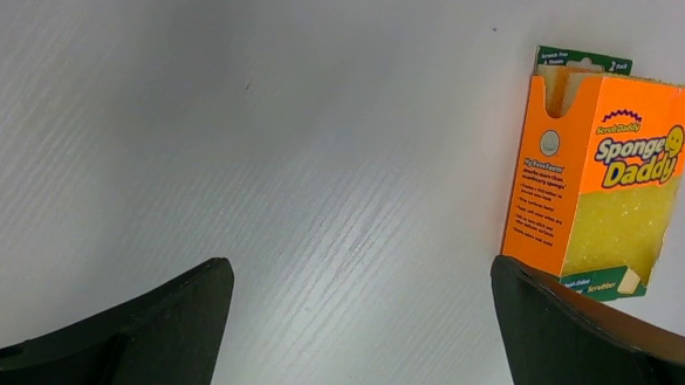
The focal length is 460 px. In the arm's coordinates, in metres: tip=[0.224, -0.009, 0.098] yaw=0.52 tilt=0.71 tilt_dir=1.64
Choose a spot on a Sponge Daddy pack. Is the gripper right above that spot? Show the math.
Sponge Daddy pack: at (607, 133)
Where the gripper would land: (302, 209)
Offset right in the picture ~ 0.137 m
Offset up in the picture ~ 0.036 m
Picture right, in the arm's axes = (cos(yaw), sin(yaw)) = (cos(0.52), sin(0.52)) = (0.868, 0.497)
Picture up, in the arm's axes = (-sin(yaw), cos(yaw)) = (-0.497, 0.868)
Move = offset right * picture right + offset up * picture up = 0.137 * (0.868, 0.497) + 0.036 * (-0.497, 0.868) = (0.101, 0.099) m
New position = tip + move = (0.224, -0.009) + (0.101, 0.099) = (0.325, 0.090) m
Distance to move = sqrt(0.101**2 + 0.099**2) = 0.141 m
Lined up (within 0.02 m)? 0.141 >= 0.02, so no
